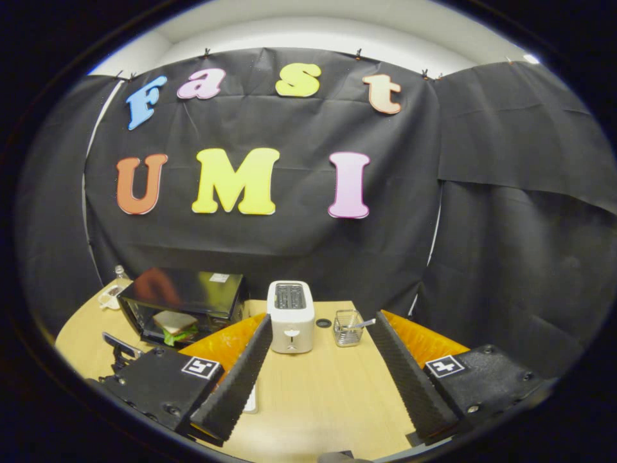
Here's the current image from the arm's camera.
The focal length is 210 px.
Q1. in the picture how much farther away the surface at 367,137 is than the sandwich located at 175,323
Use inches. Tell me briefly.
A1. 12.5 inches farther.

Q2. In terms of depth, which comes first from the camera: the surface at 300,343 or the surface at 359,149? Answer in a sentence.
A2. It's the surface at 300,343.

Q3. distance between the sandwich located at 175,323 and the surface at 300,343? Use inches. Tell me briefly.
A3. Close to 14.7 inches.

